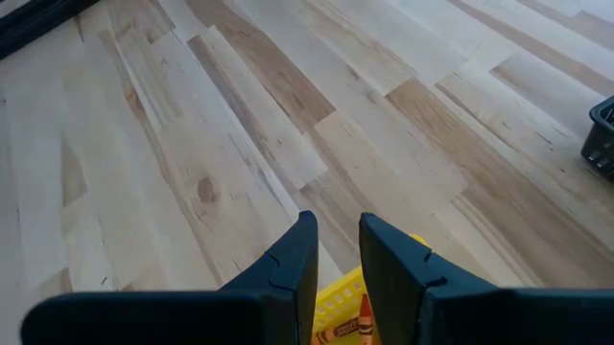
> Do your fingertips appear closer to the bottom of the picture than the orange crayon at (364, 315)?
no
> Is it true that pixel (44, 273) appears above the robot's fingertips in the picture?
no
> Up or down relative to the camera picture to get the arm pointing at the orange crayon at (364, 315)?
down
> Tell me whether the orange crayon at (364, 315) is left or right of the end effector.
right
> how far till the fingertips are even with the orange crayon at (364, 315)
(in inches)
2.6 inches
